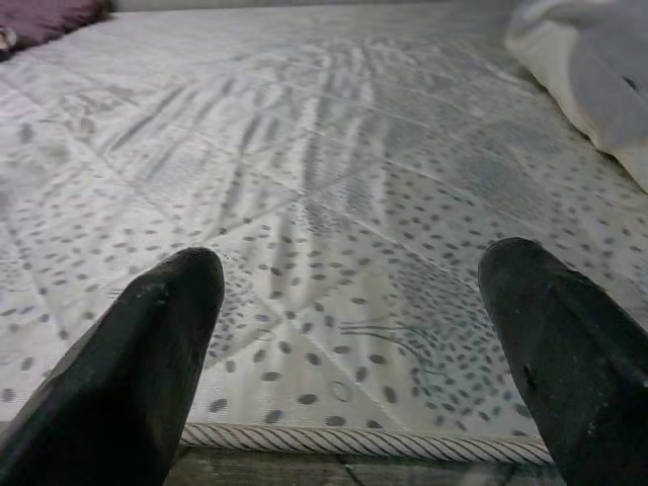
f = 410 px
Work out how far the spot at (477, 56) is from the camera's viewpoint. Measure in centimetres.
About 66.9 cm from the camera.
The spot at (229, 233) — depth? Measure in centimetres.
Somewhere near 29.7 cm.
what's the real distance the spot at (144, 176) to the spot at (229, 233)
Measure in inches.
5.2 in
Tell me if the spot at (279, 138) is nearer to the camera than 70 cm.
yep
